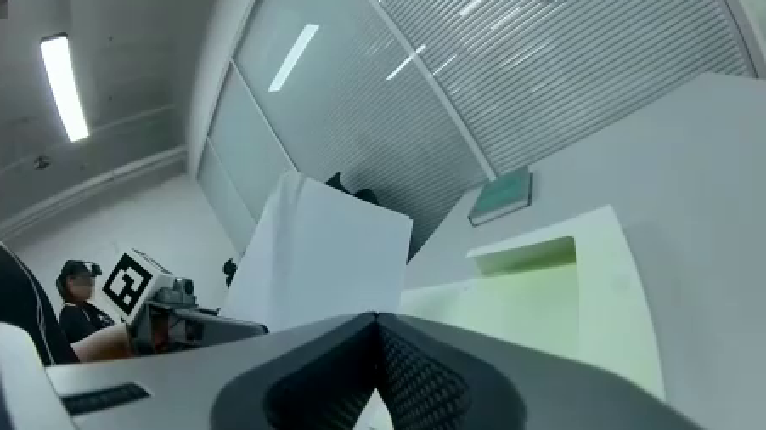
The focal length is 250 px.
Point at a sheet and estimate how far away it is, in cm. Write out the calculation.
Location: (320, 255)
Edge pixels: (250, 239), (399, 299)
Span in pixels = √((399 − 250)² + (299 − 239)²) = 161 px
Actual span ≈ 20.3 cm
Distance = focal length × actual span / span in pixels = 250 × 20.3 / 161 = 31.5 cm
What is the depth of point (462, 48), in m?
0.894
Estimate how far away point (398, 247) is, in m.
0.332
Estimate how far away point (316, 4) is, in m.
1.155
